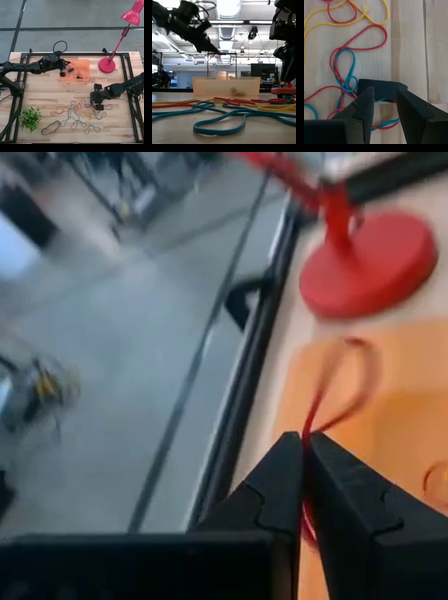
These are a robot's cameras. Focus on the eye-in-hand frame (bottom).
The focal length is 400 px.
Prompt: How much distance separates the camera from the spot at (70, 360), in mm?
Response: 3170

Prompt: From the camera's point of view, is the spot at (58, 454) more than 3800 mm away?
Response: Nope

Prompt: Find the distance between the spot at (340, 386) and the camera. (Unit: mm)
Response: 339

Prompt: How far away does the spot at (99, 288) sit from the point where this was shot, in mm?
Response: 3790

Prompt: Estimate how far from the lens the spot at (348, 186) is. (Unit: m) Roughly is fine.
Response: 0.53

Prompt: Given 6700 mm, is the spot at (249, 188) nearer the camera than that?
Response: Yep

